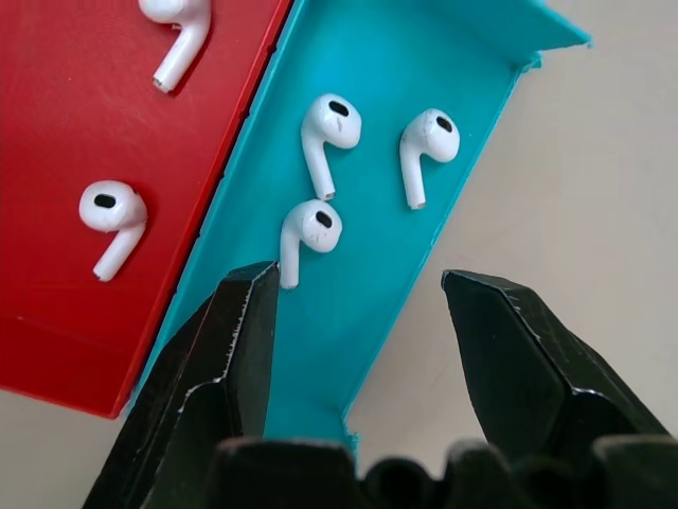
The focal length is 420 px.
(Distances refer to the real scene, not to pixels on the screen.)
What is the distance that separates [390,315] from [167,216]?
0.08 m

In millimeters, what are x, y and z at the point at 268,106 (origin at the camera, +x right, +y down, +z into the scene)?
(-20, -45, 128)

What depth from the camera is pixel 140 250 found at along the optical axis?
0.13 m

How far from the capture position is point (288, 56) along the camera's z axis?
12.6 centimetres

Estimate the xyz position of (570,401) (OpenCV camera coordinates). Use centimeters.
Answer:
(3.5, 2.2, 6.1)

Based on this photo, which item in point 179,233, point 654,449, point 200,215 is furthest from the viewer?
point 179,233

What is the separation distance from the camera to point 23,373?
119mm

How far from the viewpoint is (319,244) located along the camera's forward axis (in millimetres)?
133

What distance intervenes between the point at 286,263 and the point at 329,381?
50mm

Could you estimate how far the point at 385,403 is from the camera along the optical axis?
163 millimetres

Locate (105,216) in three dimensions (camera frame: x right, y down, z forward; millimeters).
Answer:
(-65, -10, 118)

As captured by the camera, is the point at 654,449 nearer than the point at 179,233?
Yes

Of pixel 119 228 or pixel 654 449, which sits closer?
pixel 654 449

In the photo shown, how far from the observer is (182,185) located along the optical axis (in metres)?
0.13

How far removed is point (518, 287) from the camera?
0.255ft

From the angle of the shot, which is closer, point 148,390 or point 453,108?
point 148,390

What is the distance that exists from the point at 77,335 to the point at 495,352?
0.13 metres

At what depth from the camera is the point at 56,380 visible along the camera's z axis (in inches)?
4.79

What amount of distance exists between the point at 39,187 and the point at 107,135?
0.03m

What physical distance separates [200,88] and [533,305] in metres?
0.11

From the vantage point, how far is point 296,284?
140 millimetres

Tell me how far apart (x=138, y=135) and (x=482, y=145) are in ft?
0.37

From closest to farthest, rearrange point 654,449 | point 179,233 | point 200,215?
point 654,449, point 200,215, point 179,233
